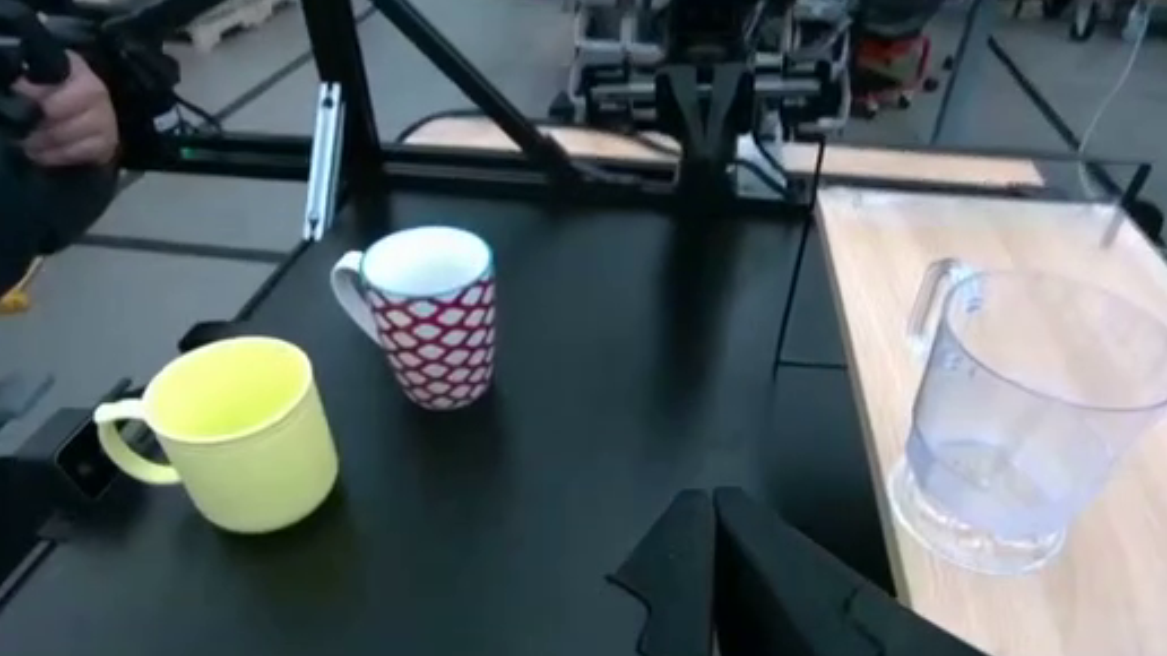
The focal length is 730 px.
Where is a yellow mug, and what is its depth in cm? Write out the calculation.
Location: (229, 408)
Opposite edges: (124, 470), (325, 413)
Span in the image = √((325 - 124)² + (470 - 413)²) = 209 px
True span ≈ 12.7 cm
Distance = focal length · true span / span in the image = 730 · 12.7 / 209 = 44.4 cm
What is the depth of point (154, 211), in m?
2.37
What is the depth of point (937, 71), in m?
3.48
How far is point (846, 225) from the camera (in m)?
0.45
